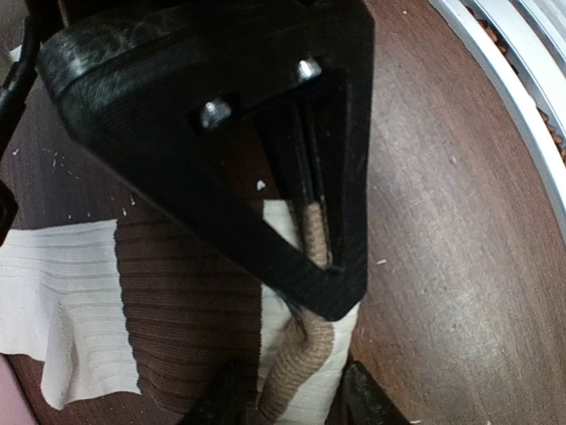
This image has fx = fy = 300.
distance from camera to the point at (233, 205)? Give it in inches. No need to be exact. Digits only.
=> 2
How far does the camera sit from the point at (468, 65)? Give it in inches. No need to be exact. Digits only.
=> 4
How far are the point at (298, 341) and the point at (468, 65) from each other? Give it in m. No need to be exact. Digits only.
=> 0.12
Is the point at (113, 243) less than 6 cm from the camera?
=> No.
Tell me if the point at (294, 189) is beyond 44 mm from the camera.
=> Yes.
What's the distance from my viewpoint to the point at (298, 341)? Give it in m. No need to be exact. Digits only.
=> 0.08
